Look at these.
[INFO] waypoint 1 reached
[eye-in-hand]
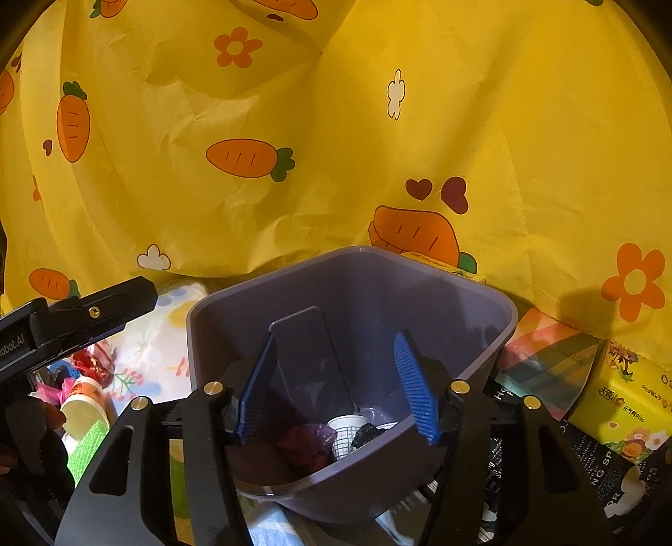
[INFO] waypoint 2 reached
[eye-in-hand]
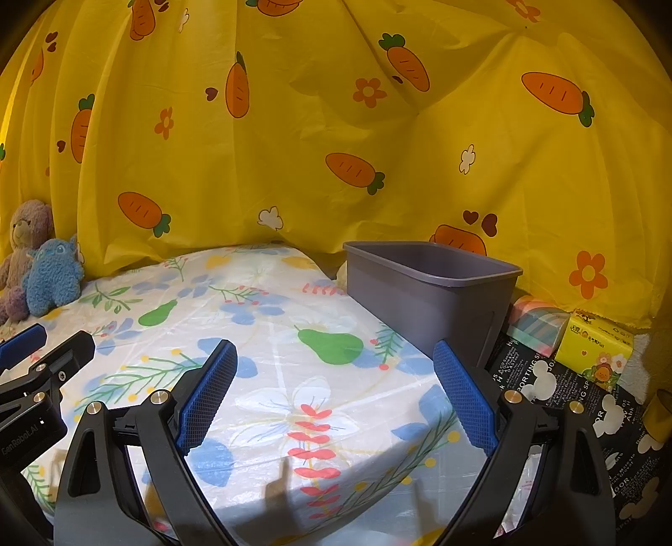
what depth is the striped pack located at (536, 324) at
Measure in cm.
34.5

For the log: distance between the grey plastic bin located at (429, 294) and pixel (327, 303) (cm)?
16.9

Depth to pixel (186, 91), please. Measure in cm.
38.7

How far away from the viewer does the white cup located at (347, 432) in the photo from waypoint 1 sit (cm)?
33.7

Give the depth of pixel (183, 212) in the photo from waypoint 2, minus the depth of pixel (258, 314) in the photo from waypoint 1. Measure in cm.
24.1

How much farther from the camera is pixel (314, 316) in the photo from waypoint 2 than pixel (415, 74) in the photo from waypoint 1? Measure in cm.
12.6

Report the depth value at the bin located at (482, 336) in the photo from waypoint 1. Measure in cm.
19.9

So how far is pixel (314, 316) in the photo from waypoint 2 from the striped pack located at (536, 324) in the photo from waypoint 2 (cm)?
38.0

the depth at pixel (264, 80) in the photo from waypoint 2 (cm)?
48.2

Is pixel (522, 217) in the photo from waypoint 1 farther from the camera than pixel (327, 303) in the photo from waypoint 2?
no

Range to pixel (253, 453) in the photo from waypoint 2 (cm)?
15.8

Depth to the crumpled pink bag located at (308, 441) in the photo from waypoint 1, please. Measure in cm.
32.5

